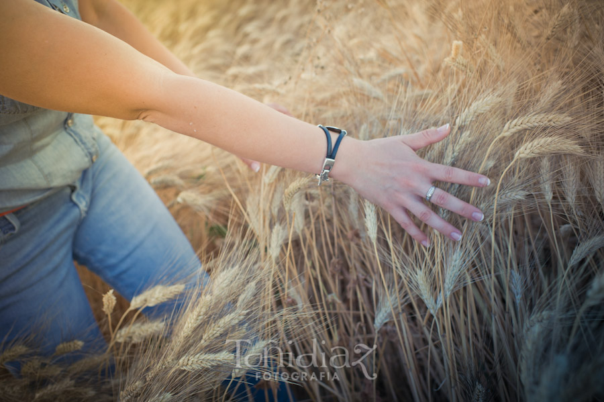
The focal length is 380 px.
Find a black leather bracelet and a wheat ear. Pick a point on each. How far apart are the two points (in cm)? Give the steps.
Black leather bracelet: at (330, 152), depth: about 42.1 cm
Wheat ear: at (547, 147), depth: about 40.7 cm
Difference across the image: about 23.3 cm
Depth difference = 42.1 - 40.7 = 1.4 cm
Straight-line distance = sqrt(difference across the image^2 + depth difference^2) = sqrt(23.3^2 + 1.4^2) = 23.3 cm
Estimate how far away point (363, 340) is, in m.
0.552
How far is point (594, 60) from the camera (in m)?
0.455
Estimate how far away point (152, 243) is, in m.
0.604
